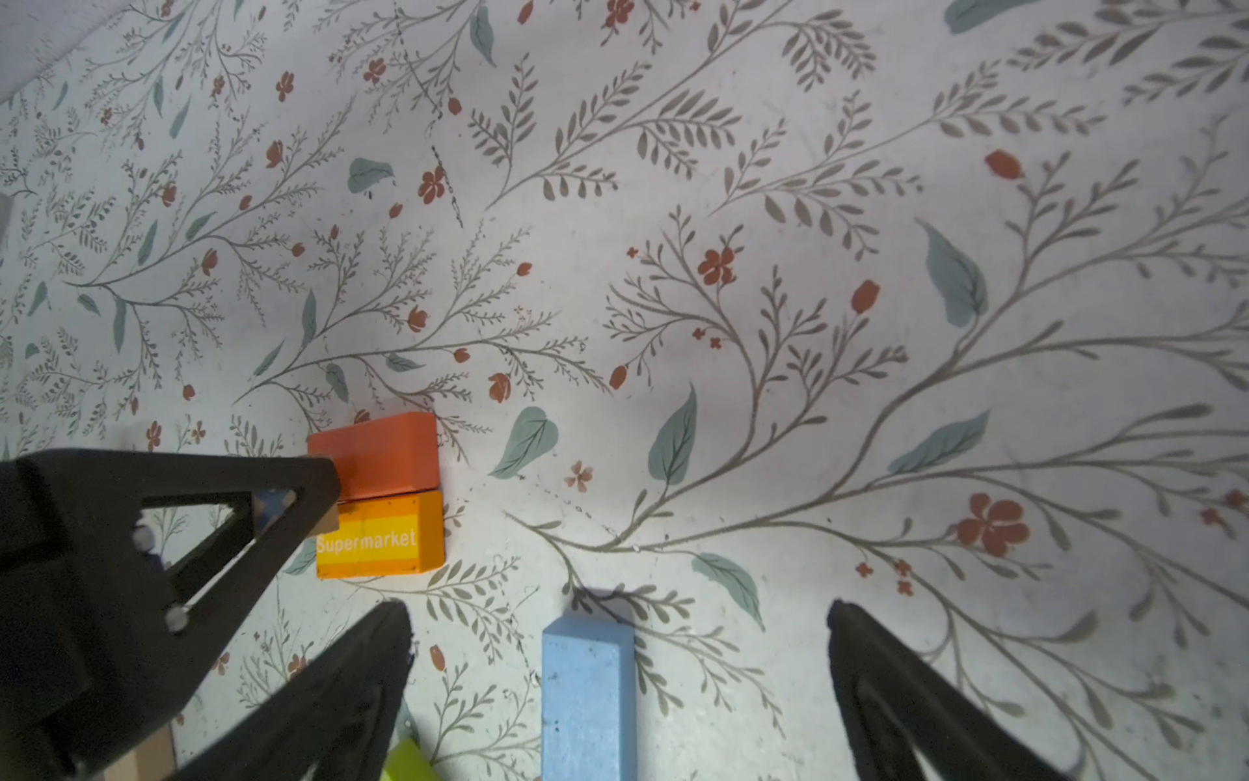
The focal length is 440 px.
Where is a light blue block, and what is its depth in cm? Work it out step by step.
Position in the image: (587, 697)
Opposite edges: (541, 698), (635, 698)
Size in the image = 635 − 541 = 94 px
True size ≈ 3.1 cm
Depth = focal length × true size ÷ size in the image = 440 × 3.1 ÷ 94 = 14.5 cm
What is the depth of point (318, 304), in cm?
22.6
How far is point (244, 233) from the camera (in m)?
0.256
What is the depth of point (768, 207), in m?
0.150
